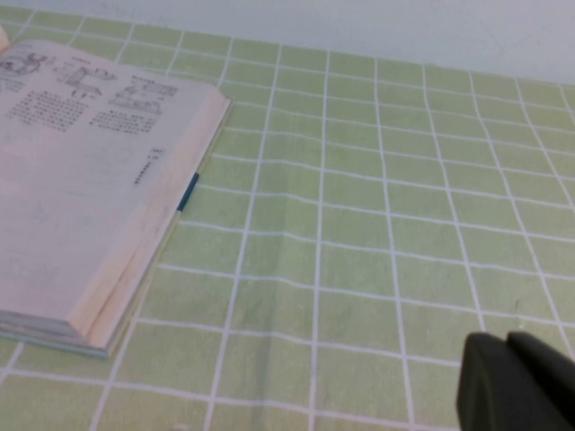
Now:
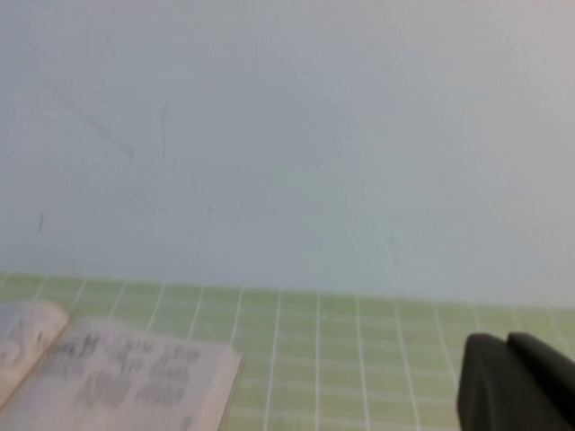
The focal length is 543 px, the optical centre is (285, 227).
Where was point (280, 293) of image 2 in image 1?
[281, 46]
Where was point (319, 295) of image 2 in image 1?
[329, 53]
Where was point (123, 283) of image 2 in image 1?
[82, 17]
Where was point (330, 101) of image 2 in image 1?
out of view
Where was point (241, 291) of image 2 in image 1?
[231, 40]
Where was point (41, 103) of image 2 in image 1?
out of view
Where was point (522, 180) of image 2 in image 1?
out of view
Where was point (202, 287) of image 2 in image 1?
[183, 31]
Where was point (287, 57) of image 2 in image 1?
out of view
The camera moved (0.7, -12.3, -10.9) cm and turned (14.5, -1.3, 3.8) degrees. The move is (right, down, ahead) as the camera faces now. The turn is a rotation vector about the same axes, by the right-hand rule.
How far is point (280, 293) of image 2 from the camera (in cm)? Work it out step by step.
In image 1: (281, 46)
Lens distortion: small
With the camera's turn undone = (281, 46) rotated by (-14.5, 1.3, -3.8) degrees = (286, 190)
Disparity in y = 190 - 293 = -103 px
Pixels from centre = 190 - 227 = -37 px
Depth = (focal length · move down - pixels from centre · move ahead) / disparity = (543 · (-12.3) - (-37) · (-10.9)) / (-103) = (-6678.9 - 403.3) / (-103) = -7082.2 / (-103) = 68.8 cm
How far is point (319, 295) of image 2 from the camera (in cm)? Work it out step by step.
In image 1: (329, 53)
Lens distortion: small
With the camera's turn undone = (329, 53) rotated by (-14.5, 1.3, -3.8) degrees = (332, 193)
Disparity in y = 193 - 295 = -102 px
Pixels from centre = 193 - 227 = -34 px
Depth = (focal length · move down - pixels from centre · move ahead) / disparity = (543 · (-12.3) - (-34) · (-10.9)) / (-102) = (-6678.9 - 370.6) / (-102) = -7049.5 / (-102) = 69.1 cm
